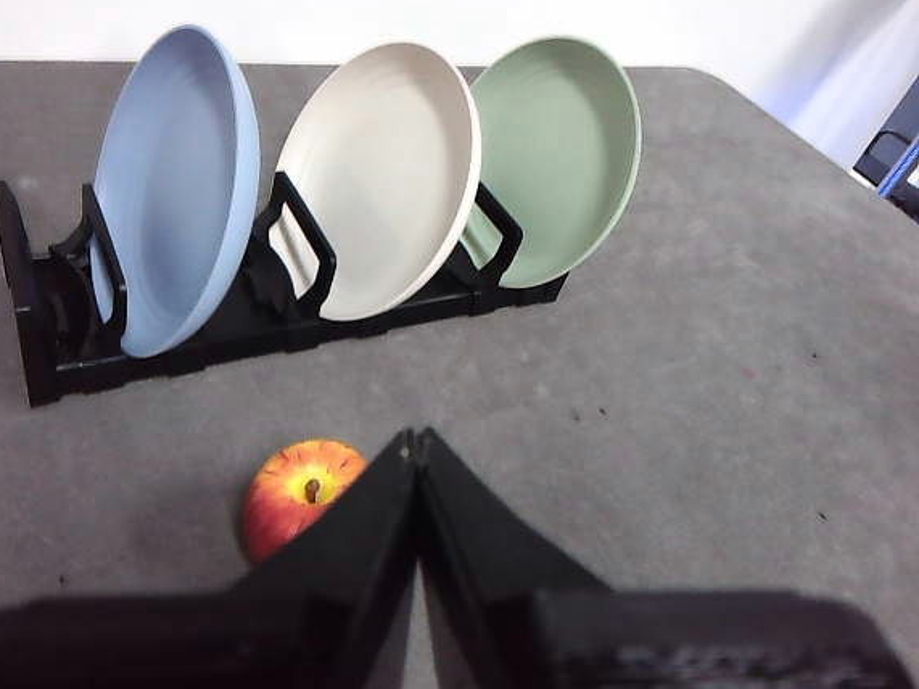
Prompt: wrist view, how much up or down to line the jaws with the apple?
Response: down by 0.140 meters

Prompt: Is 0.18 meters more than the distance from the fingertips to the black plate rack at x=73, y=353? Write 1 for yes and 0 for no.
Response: 0

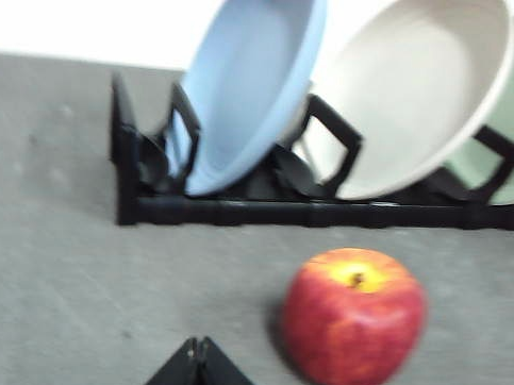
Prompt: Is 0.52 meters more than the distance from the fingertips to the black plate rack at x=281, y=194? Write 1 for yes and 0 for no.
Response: 1

